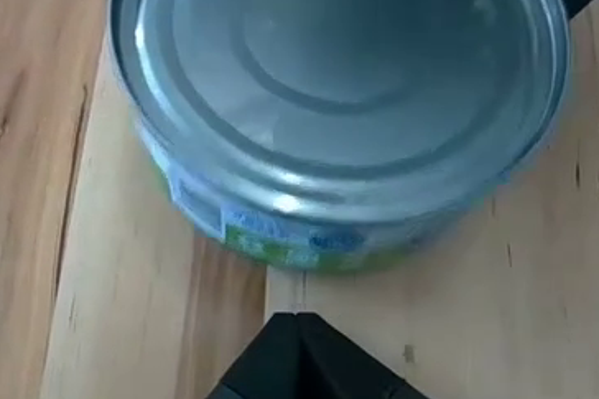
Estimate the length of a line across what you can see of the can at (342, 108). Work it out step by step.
True size ≈ 7.4 cm
Opposite edges: (137, 108), (558, 108)
Apparent size = 558 - 137 = 421 px
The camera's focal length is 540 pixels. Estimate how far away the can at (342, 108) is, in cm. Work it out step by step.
Depth = focal length × true size / apparent size = 540 × 7.4 / 421 = 9.5 cm
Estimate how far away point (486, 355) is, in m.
0.119
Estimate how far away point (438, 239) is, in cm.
12.7
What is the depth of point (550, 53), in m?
0.095
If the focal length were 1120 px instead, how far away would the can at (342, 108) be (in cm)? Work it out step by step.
Depth = focal length × true size / apparent size = 1120 × 7.4 / 421 = 19.7 cm
